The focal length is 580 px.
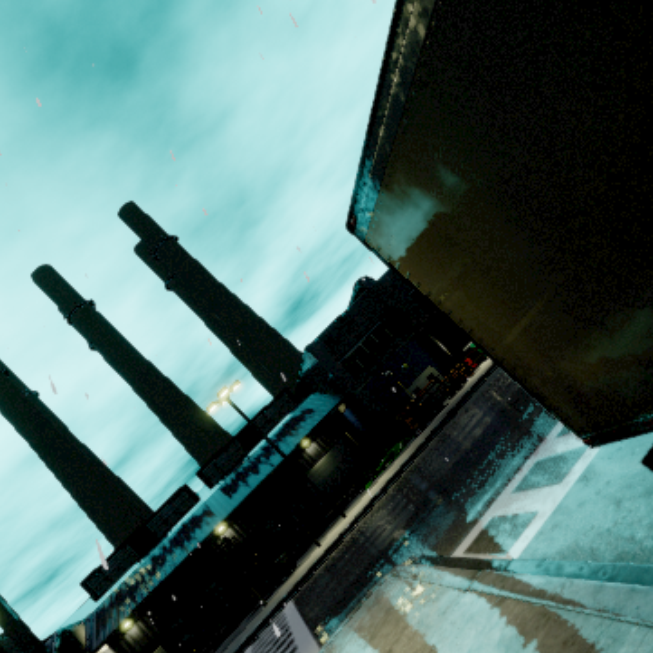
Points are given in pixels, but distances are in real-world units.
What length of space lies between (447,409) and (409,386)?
36.7ft

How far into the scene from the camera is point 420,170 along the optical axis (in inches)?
155

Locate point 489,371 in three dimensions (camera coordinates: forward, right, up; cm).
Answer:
(3078, 880, -253)

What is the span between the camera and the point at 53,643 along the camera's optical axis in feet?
114

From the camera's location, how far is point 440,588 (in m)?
8.34

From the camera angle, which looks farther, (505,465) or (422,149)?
(505,465)

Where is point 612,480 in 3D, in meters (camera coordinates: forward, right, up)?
(7.07, 3.58, -1.94)

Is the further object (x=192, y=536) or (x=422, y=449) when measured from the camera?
(x=192, y=536)

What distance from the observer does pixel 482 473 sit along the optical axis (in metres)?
13.5

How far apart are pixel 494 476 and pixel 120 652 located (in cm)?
4005

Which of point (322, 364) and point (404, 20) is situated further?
point (322, 364)

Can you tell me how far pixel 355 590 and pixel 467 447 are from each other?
227 inches

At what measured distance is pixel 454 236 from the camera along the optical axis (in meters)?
4.16

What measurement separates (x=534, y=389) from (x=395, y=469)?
26208 mm

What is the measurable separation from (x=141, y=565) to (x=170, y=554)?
13.0 feet

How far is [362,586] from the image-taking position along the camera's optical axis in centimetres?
1462

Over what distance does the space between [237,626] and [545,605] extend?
121 feet

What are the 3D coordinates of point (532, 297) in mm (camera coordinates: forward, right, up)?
(3976, 1432, 186)

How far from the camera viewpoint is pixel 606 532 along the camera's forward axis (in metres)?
6.11

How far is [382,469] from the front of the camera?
37585 mm

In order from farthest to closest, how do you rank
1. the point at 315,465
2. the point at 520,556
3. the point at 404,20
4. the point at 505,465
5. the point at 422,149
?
the point at 315,465, the point at 505,465, the point at 520,556, the point at 422,149, the point at 404,20

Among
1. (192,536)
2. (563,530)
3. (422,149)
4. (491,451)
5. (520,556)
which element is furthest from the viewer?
(192,536)

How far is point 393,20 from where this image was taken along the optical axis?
10.5 feet
